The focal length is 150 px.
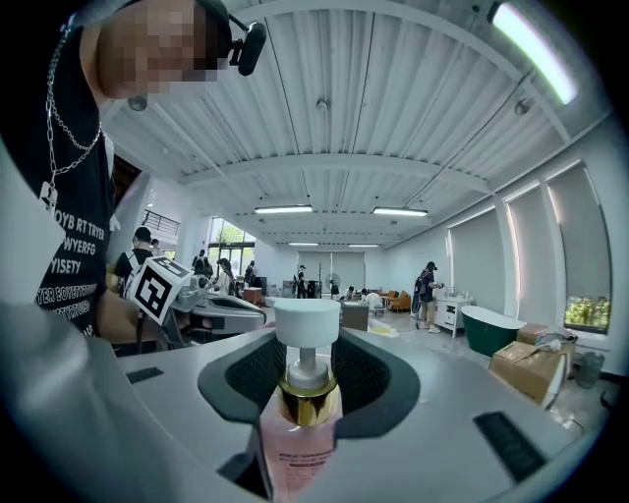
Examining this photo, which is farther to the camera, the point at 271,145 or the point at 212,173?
the point at 212,173

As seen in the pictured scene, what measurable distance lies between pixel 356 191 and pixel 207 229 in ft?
20.433

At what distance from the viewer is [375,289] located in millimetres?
5384

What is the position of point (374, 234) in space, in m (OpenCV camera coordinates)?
(2.256, -0.672, 4.926)

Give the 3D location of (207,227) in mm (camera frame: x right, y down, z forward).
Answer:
(-4564, -1153, 5720)

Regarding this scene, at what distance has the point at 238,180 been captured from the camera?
7.707 feet

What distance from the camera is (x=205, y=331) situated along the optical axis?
0.154m

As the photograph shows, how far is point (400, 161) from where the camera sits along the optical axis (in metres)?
1.704

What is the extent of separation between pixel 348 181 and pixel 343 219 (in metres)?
1.395

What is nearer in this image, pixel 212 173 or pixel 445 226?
pixel 212 173

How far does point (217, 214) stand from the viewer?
3116mm

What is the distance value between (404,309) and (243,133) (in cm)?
654.6

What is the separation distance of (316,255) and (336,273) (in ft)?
3.322

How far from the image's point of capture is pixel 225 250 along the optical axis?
5.607 m

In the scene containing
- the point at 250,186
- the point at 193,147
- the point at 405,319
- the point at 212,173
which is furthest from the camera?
the point at 405,319

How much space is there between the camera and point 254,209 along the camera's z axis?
11.841ft

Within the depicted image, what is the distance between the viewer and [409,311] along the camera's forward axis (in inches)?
183.02
